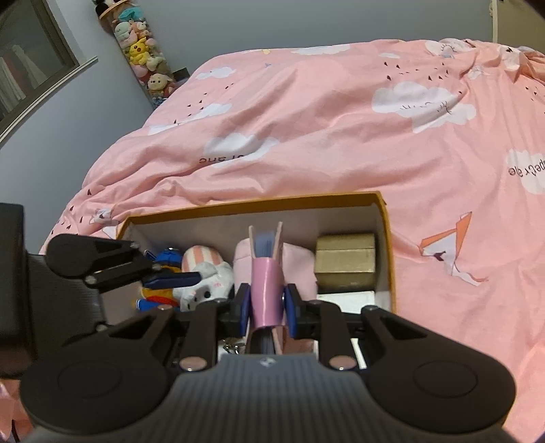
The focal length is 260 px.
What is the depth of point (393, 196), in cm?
31.6
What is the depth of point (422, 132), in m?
0.365
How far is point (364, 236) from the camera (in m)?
0.242
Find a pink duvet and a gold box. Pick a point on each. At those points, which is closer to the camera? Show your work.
Pink duvet: pixel (439, 126), depth ≈ 36.1 cm
Gold box: pixel (345, 266), depth ≈ 23.4 cm
Compare the depths: 23.4 < 36.1
Closer to the camera: gold box
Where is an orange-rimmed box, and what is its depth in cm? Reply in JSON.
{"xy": [307, 217], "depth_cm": 24.5}
